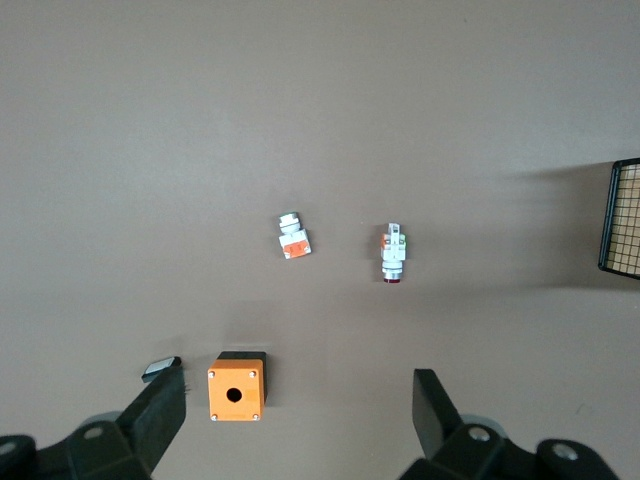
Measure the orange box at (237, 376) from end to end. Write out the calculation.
Physical span ≈ 9.4 cm
Endpoints: (237, 352), (237, 420)
Apparent span = 420 - 352 = 68 px
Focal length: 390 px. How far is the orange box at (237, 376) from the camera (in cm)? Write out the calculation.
Depth = focal length × physical span / apparent span = 390 × 9.4 / 68 = 53.9 cm
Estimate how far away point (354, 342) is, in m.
0.59
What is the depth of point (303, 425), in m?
0.61
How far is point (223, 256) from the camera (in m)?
0.58
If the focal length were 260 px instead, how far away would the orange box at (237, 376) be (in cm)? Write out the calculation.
Depth = focal length × physical span / apparent span = 260 × 9.4 / 68 = 35.9 cm
